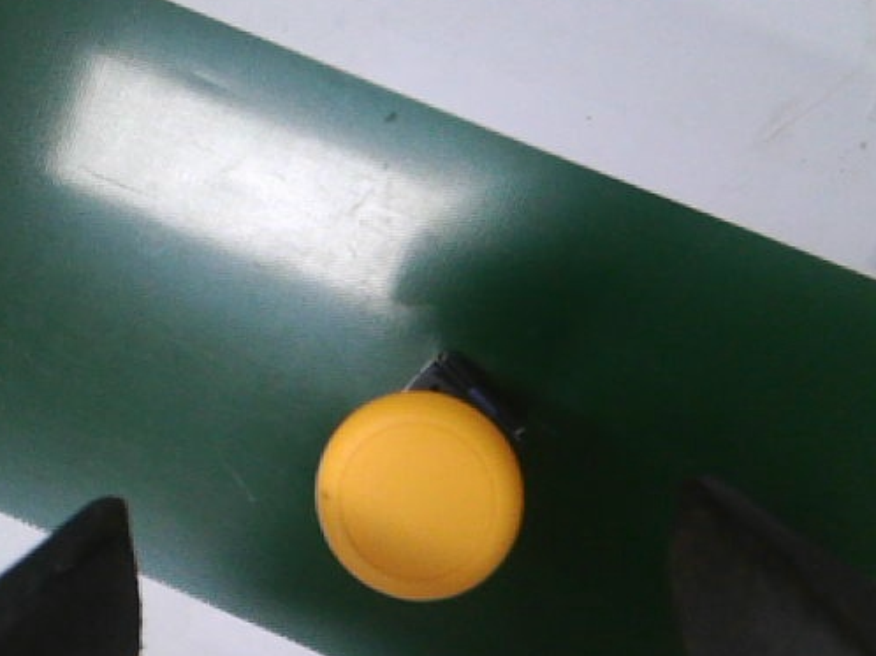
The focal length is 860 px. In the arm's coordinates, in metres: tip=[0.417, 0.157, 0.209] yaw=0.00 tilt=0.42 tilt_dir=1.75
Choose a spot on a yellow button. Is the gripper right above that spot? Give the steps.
Yellow button: at (419, 484)
Spot straight below the gripper: (428, 524)
Gap right in the image ≈ -0.001 m
Gap up in the image ≈ 0.006 m
Image right, in the arm's axes = (cos(yaw), sin(yaw)) = (cos(0.00), sin(0.00)) = (1.000, 0.000)
Image up, in the arm's axes = (-sin(yaw), cos(yaw)) = (0.000, 1.000)
Move = gap right × image right + gap up × image up = -0.001 × (1.000, 0.000) + 0.006 × (0.000, 1.000) = (-0.001, 0.006) m
Target = tip + move = (0.417, 0.157) + (-0.001, 0.006) = (0.416, 0.163) m
Length of the move = √((-0.001)² + 0.006²) = 0.006 m
Lined up (within 0.02 m)? 0.006 < 0.02, so yes
